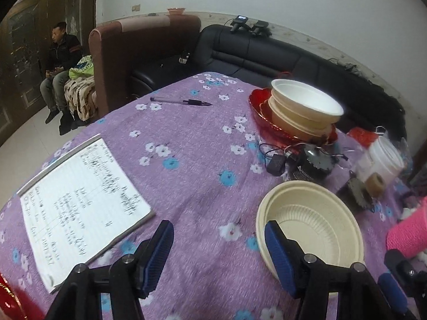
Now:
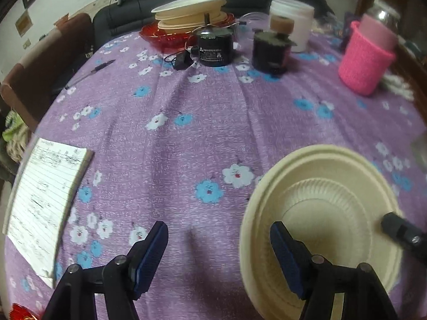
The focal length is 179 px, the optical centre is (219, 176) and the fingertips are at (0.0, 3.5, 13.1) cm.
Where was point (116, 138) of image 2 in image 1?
[186, 219]
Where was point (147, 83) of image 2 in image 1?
[236, 170]
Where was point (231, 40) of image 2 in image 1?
[328, 174]
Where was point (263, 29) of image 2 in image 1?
[357, 173]
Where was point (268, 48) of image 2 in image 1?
[352, 200]
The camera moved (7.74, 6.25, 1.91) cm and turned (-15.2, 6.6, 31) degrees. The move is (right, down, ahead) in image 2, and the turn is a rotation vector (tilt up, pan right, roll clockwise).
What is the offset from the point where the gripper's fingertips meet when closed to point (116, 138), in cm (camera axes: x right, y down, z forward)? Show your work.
Match in image 1: (186, 219)
Lens distortion: too large to triangulate
Depth ≈ 18.2 cm
Right of the camera ≈ -12.1 cm
Down from the camera ≈ -4.5 cm
Offset = (right, down, depth) − fingertips = (-12.1, -4.5, 18.2) − (0.0, 3.5, 13.1) = (-12.1, -8.0, 5.1) cm
Is that point where the fingertips would close? no
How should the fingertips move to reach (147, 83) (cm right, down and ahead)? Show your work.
Match in image 1: (236, 170)
Lens distortion: too large to triangulate
Depth ≈ 22.5 cm
Right of the camera ≈ -10.6 cm
Down from the camera ≈ -13.8 cm
Offset = (right, down, depth) − fingertips = (-10.6, -13.8, 22.5) − (0.0, 3.5, 13.1) = (-10.6, -17.3, 9.4) cm
Is that point where the fingertips would close? no
